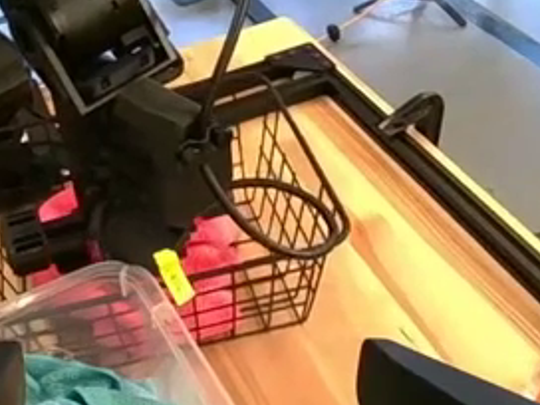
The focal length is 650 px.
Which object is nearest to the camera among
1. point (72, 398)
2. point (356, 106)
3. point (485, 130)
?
point (72, 398)

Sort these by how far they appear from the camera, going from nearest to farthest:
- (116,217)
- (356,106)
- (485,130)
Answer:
(116,217) < (356,106) < (485,130)

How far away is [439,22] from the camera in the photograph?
258.0 cm

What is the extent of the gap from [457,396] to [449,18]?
2.679 m

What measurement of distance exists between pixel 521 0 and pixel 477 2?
0.150m

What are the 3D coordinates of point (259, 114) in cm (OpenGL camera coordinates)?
(-1.6, 9.8, -75.0)

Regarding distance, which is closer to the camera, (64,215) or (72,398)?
(72,398)

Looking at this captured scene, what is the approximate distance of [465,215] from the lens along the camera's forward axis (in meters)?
0.613

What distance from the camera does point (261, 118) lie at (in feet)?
2.457

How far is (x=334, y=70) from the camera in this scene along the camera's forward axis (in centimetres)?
77.6

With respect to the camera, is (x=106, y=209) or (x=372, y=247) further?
(x=372, y=247)

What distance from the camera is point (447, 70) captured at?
2.355m

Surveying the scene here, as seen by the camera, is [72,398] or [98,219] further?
[98,219]

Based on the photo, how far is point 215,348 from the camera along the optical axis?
0.517 meters

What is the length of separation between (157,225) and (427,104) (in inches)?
15.50

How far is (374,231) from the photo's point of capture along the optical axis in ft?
2.015

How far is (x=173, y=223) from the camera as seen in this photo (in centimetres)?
38.8

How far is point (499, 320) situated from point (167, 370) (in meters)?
0.295

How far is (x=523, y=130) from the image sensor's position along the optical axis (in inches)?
83.28

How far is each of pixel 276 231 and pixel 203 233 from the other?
3.07 inches

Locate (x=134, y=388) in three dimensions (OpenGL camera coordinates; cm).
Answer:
(-8.1, -11.1, -36.9)

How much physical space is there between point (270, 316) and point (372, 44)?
2086mm

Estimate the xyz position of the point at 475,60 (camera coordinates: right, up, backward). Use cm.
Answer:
(66.9, 47.0, -239.0)
